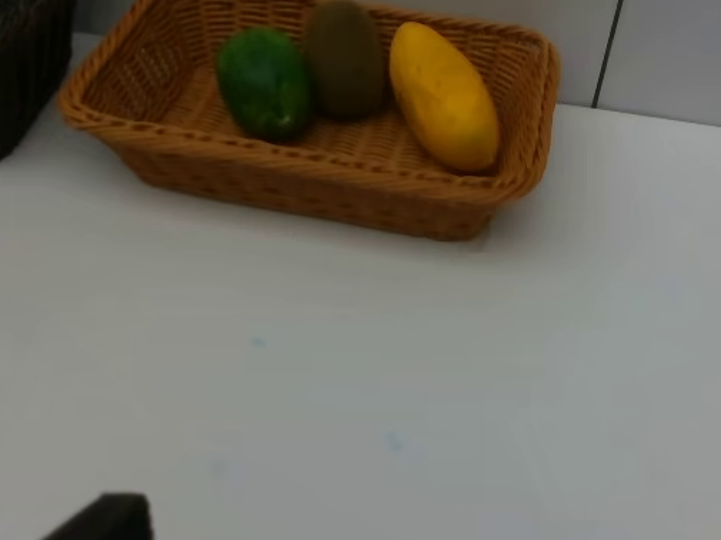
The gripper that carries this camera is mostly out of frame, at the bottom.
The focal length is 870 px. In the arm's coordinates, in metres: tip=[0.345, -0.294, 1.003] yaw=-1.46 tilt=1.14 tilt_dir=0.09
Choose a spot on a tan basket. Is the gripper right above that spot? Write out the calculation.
Tan basket: at (327, 199)
Going straight down, the gripper lands: below the image
Offset right in the image ≈ -0.039 m
Offset up in the image ≈ 0.358 m
Image right, in the arm's axes = (cos(yaw), sin(yaw)) = (cos(-1.46), sin(-1.46)) = (0.111, -0.994)
Image up, in the arm's axes = (-sin(yaw), cos(yaw)) = (0.994, 0.111)
Move = offset right × image right + offset up × image up = -0.039 × (0.111, -0.994) + 0.358 × (0.994, 0.111) = (0.352, 0.079) m
New position = tip + move = (0.345, -0.294) + (0.352, 0.079) = (0.697, -0.215) m
Distance to move = √(0.352² + 0.079²) = 0.361 m
Lined up (within 0.02 m)? 0.361 ≥ 0.02, so no
